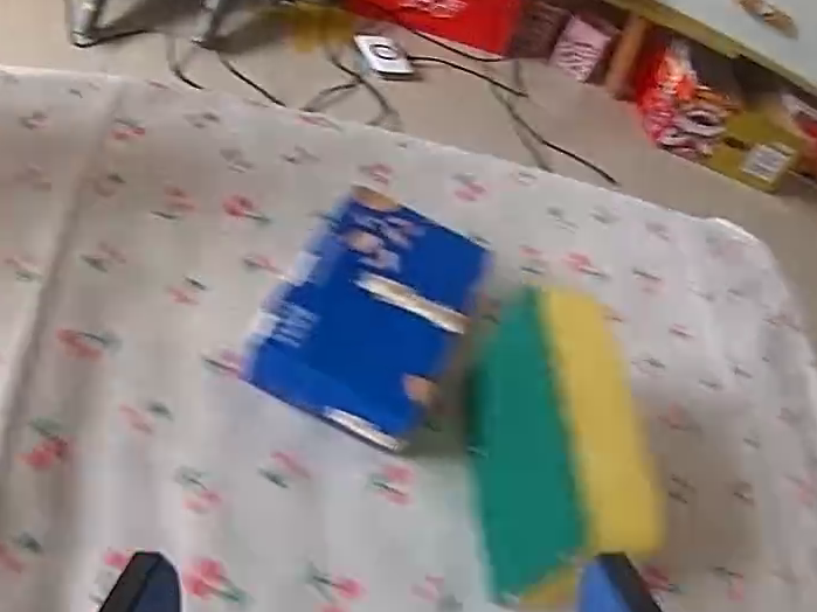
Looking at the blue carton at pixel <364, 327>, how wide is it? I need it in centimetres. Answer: Just about 6.0 cm.
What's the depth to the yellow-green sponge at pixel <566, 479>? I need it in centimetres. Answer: Roughly 18.8 cm from the viewpoint.
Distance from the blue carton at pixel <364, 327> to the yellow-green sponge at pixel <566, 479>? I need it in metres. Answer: I'd say 0.085 m.
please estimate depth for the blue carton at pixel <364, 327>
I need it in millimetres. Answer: It's roughly 235 mm from the lens.
